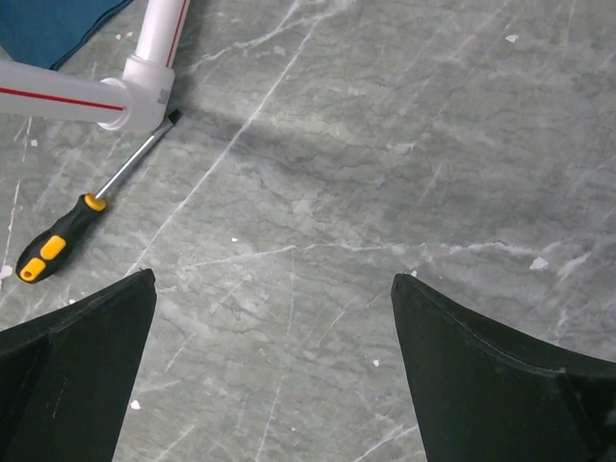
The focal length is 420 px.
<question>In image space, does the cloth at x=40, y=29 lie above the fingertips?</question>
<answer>yes</answer>
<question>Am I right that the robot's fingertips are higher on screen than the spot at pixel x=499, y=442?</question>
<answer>yes</answer>
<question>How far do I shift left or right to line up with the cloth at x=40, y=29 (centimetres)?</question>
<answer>left 19.6</answer>
